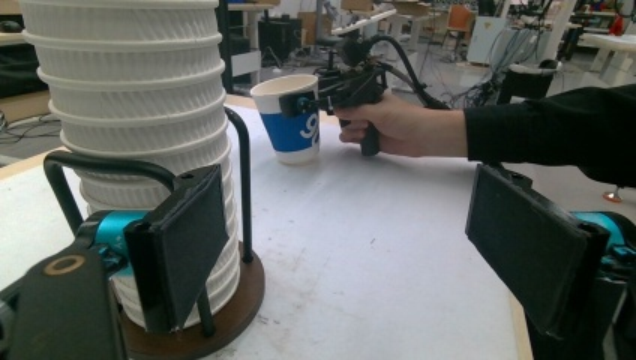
What distance separates the spot at pixel <24, 117> from the camera? Report lengths in cm.
Answer: Approximately 213cm
Looking at this photo, is the spot at pixel <353, 87> or the spot at pixel <515, 78> farther from where the picture was taken?
Answer: The spot at pixel <515, 78>
Say how far the spot at pixel <240, 141> is from the spot at pixel <200, 302>. Report lengths in cm.
Answer: Approximately 10cm
